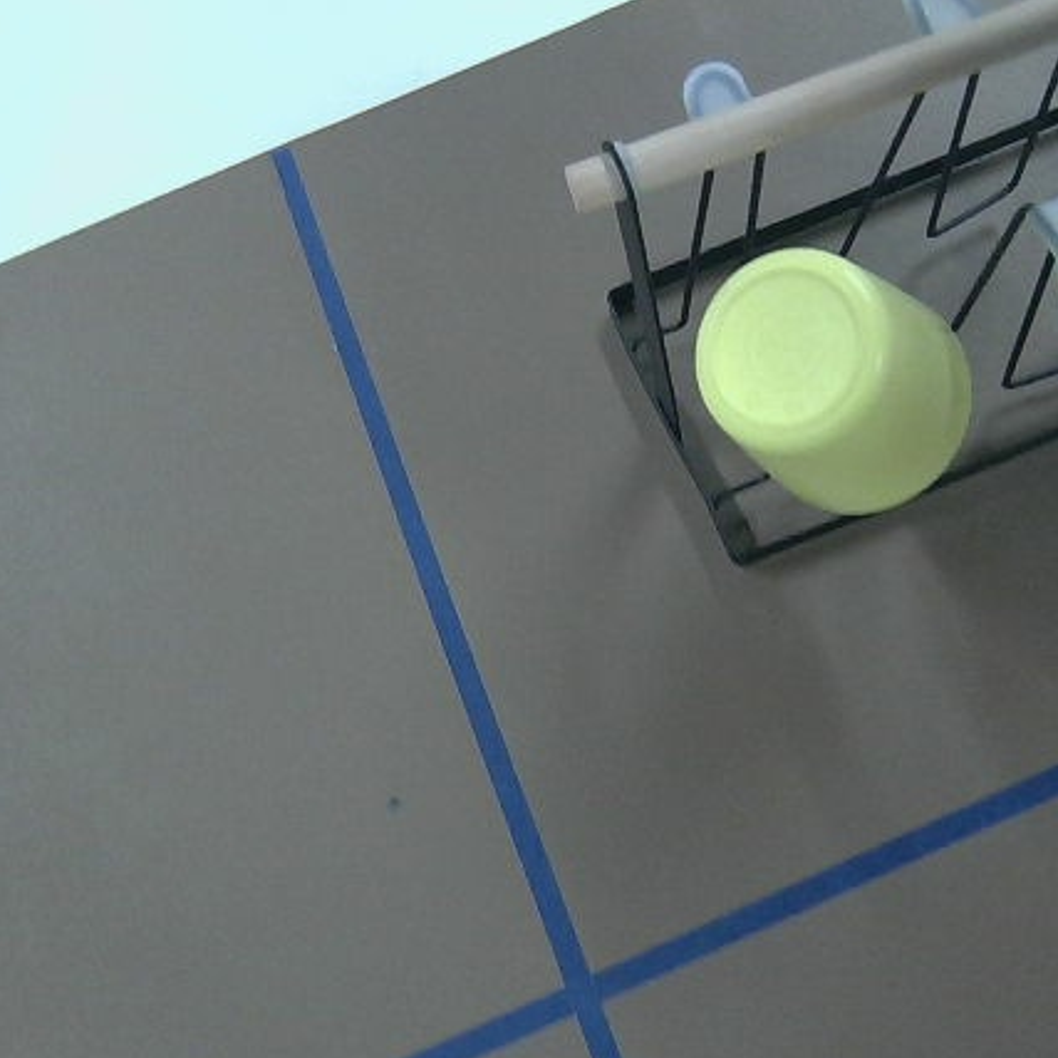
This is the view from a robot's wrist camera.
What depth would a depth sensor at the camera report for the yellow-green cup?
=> 31.7 cm
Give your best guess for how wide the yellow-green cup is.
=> 6.4 cm
